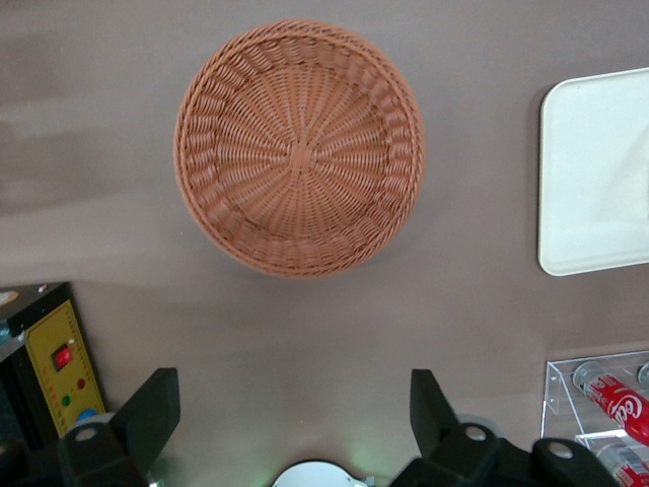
<question>Find any basket and give the pixel.</question>
<answer>x=298, y=146</answer>
<question>Give a pixel on any tray, and its distance along the optical axis in cm.</question>
<answer>x=598, y=174, 53 cm</answer>
<question>Which one is closer up, the spot at x=467, y=276 or the spot at x=531, y=41?</question>
<answer>the spot at x=531, y=41</answer>
